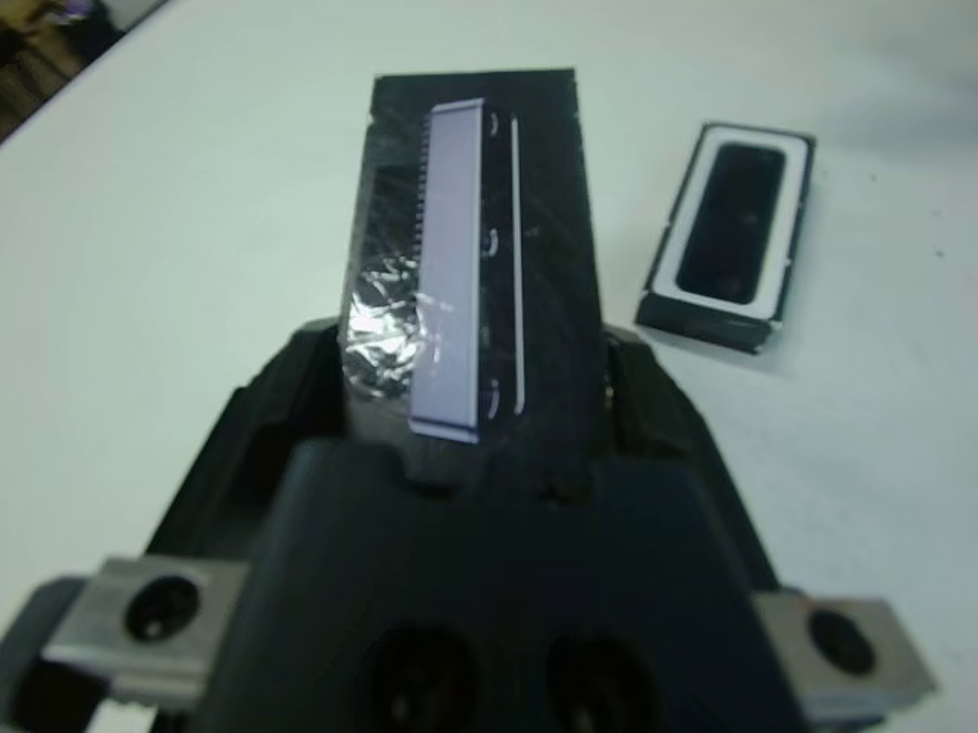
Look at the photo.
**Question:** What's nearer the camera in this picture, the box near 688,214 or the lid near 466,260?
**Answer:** lid

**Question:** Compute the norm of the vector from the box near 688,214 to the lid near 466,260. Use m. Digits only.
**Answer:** 0.144

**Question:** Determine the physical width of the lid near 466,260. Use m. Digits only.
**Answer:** 0.054

